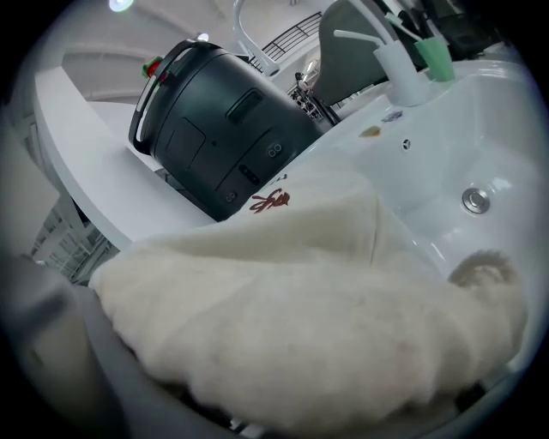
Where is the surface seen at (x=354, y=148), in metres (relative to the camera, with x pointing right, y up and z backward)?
(0.138, 0.117, -0.185)

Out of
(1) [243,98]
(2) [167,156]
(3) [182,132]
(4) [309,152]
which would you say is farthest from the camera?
(2) [167,156]

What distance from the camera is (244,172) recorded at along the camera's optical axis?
426 millimetres

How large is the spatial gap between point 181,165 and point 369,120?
0.590 metres

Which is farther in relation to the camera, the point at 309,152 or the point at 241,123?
the point at 241,123

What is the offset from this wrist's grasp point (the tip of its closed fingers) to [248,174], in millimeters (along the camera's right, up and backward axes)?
(-79, 201, -322)

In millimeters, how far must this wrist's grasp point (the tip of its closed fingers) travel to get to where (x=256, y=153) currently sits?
388

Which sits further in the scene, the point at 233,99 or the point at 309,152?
the point at 233,99

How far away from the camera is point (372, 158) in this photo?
0.156m

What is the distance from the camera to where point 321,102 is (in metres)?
0.438

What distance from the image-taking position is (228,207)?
1.675ft

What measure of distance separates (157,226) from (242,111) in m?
0.428

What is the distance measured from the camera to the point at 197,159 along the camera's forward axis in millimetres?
401

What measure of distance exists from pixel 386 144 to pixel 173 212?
1.839ft

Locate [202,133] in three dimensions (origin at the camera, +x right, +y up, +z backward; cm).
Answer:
(-22.9, 27.4, -34.8)

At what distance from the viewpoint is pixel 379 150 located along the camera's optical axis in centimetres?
15.2

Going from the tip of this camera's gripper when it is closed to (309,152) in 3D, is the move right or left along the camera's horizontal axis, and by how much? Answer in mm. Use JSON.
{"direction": "right", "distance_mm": 83}

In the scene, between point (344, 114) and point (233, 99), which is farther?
point (344, 114)

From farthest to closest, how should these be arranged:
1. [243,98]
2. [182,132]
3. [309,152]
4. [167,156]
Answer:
[167,156] > [182,132] > [243,98] > [309,152]

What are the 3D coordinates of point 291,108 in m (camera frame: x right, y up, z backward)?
(0.056, 0.345, -0.338)

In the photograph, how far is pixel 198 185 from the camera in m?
0.467

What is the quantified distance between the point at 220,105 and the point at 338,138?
1.168 ft

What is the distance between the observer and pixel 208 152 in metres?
0.385

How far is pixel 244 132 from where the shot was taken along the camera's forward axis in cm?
35.4

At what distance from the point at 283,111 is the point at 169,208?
0.480m

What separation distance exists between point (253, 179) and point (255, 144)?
117mm
